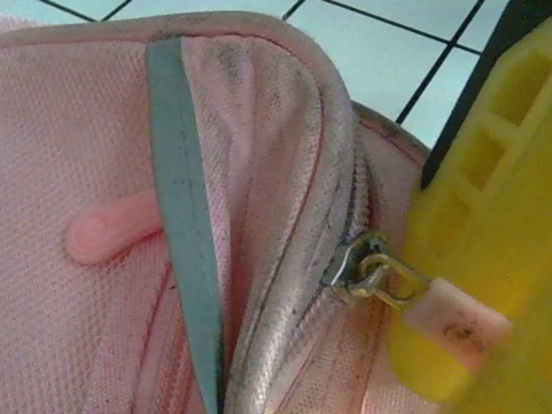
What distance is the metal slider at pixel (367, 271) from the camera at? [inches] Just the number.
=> 4.0
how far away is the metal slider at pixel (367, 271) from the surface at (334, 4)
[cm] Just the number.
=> 30.5
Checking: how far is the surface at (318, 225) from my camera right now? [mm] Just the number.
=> 96
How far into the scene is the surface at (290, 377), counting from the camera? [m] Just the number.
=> 0.097
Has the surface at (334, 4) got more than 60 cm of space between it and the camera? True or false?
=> false
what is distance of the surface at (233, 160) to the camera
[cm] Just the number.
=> 11.4
